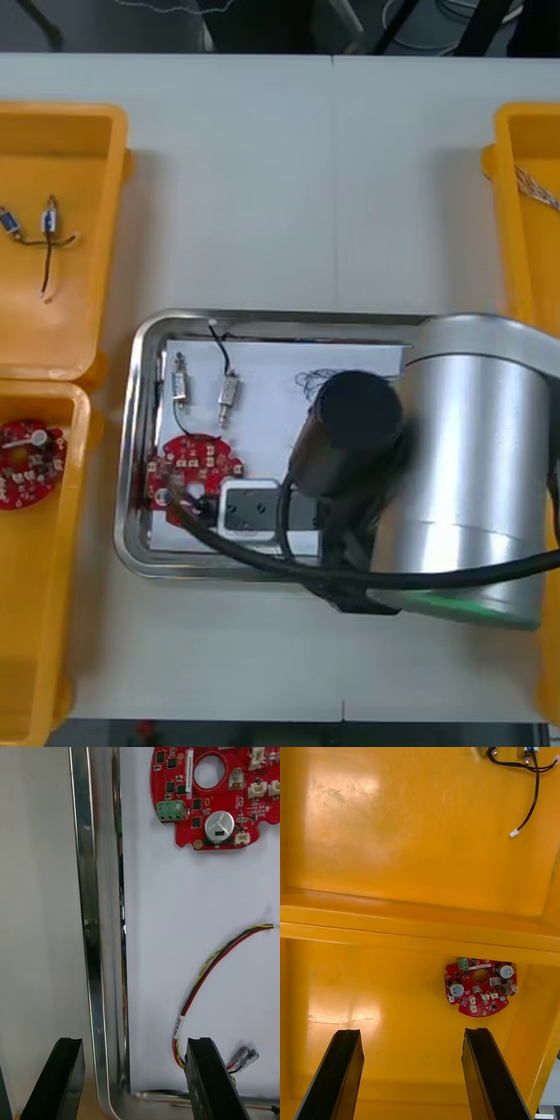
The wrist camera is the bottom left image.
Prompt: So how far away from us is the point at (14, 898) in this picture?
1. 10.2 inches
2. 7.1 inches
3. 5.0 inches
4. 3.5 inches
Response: 2.

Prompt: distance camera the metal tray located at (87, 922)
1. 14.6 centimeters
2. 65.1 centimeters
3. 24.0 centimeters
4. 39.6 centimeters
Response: 1.

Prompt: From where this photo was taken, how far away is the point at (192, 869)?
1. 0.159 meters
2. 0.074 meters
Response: 1.

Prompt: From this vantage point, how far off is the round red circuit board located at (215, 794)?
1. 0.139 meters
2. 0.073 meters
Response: 1.

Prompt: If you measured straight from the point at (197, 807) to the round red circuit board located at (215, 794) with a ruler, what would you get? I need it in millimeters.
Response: 12 millimeters

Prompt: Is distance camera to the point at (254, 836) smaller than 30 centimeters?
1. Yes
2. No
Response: 1.

